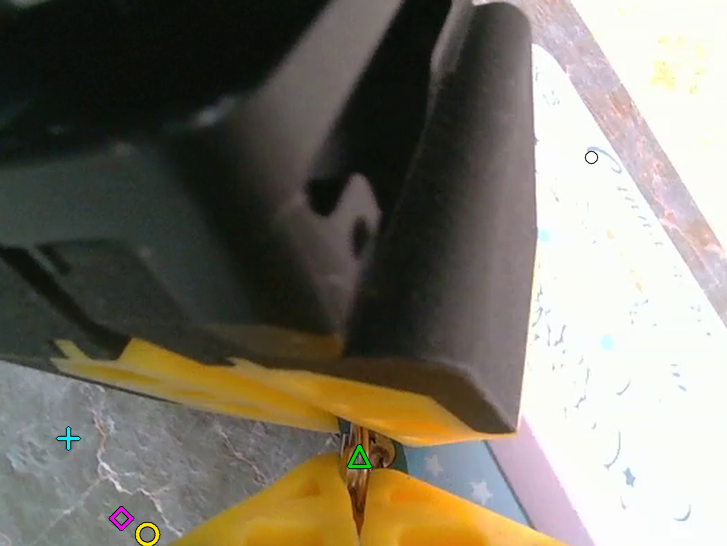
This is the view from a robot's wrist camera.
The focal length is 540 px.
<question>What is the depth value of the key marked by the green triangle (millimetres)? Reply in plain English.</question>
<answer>It's 87 millimetres away.</answer>
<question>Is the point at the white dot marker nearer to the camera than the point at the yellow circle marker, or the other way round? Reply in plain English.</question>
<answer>The point at the yellow circle marker is in front.</answer>
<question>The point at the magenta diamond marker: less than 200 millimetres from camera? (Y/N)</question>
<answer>Y</answer>
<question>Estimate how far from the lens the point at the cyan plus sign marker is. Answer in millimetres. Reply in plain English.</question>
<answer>Approximately 136 millimetres.</answer>
